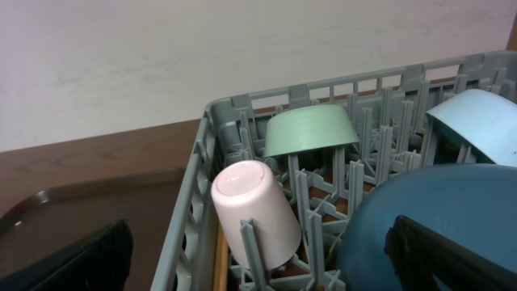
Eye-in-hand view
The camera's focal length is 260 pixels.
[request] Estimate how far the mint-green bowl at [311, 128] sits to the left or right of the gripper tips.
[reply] right: 6 cm
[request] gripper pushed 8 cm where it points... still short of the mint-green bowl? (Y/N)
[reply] Y
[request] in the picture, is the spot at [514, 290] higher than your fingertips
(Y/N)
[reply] N
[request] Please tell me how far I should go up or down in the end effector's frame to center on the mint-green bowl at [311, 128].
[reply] down: 3 cm
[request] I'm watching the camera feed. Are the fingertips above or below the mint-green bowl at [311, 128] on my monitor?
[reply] below
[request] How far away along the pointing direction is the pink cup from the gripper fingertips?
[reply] 10 cm
